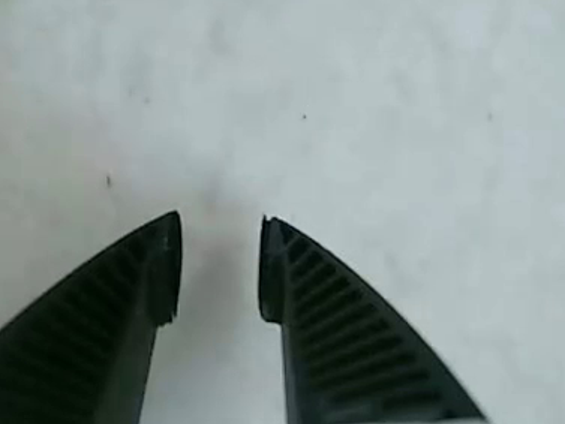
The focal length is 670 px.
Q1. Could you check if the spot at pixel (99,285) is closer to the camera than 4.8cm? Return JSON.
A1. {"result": false}

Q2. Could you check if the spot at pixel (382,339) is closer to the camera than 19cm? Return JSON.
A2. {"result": true}

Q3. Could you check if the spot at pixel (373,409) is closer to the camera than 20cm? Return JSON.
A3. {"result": true}

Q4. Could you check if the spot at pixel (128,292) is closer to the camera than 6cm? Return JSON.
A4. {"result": false}

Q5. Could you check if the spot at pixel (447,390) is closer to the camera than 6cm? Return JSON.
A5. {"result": false}

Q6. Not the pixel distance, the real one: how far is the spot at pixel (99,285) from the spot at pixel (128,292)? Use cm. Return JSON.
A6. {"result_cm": 0.5}

